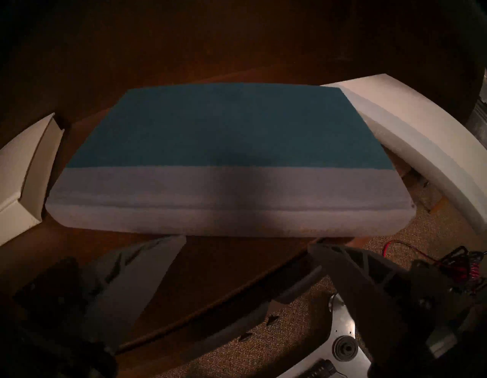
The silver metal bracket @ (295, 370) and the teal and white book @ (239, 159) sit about 0.78 meters from each other.
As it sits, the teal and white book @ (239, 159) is 0.04 meters tall.
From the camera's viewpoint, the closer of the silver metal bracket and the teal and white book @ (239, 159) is the teal and white book.
